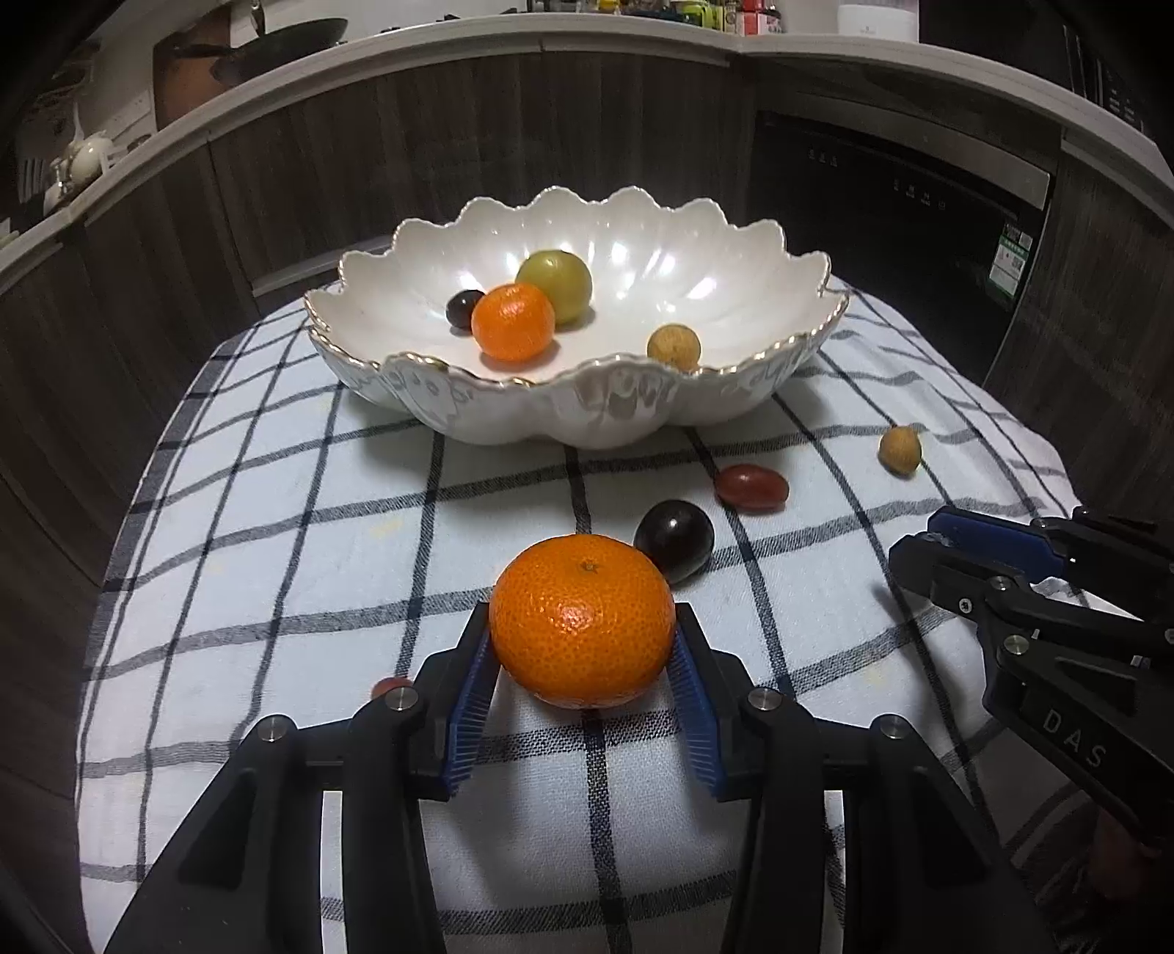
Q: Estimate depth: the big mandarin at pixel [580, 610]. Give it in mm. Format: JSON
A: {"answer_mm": 96}
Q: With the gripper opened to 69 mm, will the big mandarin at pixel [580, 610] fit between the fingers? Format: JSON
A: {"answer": true}
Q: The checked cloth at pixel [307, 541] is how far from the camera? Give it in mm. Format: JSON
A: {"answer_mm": 165}
